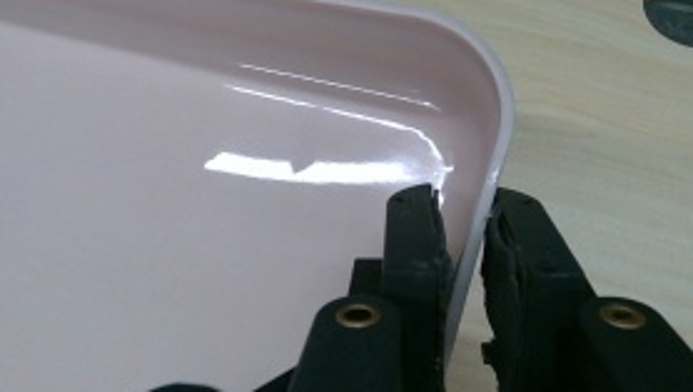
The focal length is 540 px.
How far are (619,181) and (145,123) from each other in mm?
187

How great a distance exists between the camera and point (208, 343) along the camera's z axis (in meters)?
0.163

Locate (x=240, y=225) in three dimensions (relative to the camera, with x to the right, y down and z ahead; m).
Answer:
(-0.032, 0.009, 0.173)

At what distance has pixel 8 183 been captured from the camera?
200mm

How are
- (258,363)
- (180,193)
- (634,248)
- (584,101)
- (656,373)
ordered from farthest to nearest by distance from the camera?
(584,101)
(634,248)
(180,193)
(258,363)
(656,373)

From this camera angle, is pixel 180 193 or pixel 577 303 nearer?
pixel 577 303

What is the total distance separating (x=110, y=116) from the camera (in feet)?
0.644

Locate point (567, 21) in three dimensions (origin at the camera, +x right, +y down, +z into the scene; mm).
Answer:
(109, -86, 256)

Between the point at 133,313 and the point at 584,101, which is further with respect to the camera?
the point at 584,101

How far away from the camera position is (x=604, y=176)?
22.2 centimetres

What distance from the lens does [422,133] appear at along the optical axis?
16.5 centimetres

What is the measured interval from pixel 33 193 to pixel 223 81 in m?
0.075

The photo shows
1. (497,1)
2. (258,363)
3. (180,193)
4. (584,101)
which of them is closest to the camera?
(258,363)

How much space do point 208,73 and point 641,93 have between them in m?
0.187

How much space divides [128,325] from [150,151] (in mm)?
57

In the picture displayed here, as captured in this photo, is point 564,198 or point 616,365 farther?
point 564,198

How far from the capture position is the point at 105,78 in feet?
0.656

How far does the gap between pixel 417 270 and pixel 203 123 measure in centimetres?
12.7

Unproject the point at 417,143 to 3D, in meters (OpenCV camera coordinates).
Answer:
(0.022, -0.016, 0.165)

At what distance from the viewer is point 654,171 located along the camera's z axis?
0.218m

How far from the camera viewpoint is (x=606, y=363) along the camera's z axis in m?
0.059

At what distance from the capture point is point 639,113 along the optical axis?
230 mm

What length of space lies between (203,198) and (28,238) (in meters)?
0.062
